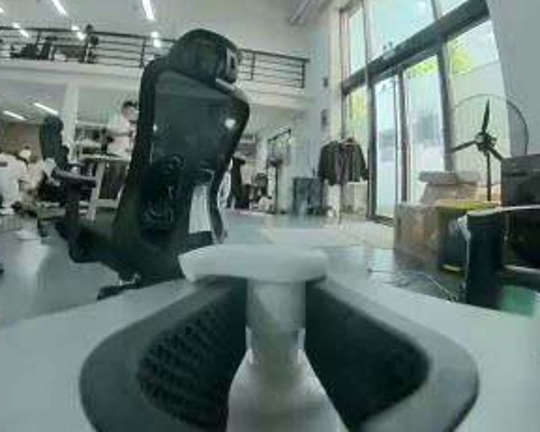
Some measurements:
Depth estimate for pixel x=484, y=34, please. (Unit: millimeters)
2332 millimeters.
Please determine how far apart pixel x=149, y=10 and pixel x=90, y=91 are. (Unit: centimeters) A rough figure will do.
235 centimeters.
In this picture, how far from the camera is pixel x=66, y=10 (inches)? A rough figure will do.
184 inches.
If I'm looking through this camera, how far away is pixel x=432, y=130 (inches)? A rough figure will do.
135 inches.
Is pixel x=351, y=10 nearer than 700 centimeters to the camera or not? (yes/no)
Yes.
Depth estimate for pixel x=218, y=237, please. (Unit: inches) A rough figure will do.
43 inches.
